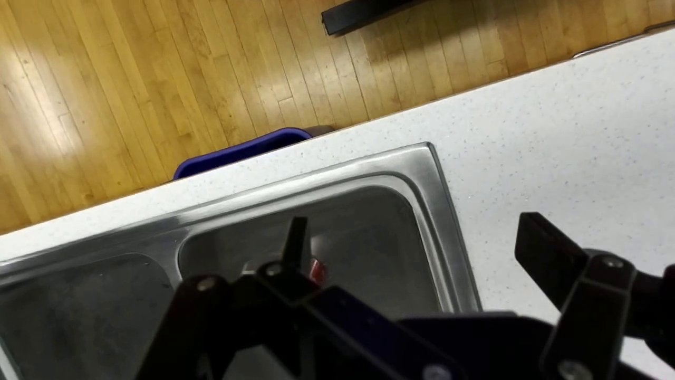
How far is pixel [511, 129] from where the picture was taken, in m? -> ~0.45 metres
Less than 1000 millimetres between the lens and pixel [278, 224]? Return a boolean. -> true
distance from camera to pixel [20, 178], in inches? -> ~63 inches
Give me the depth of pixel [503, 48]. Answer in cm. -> ~121 centimetres
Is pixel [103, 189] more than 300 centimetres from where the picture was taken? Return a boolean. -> false
